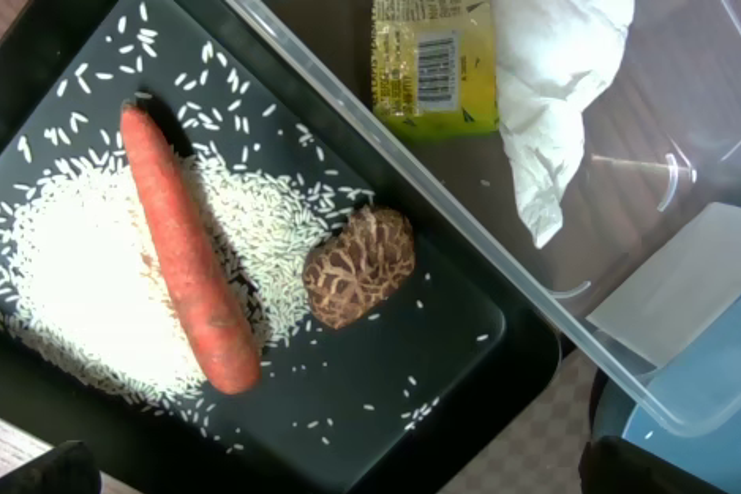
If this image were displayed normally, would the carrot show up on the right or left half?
left
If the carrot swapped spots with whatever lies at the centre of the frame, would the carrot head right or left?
right
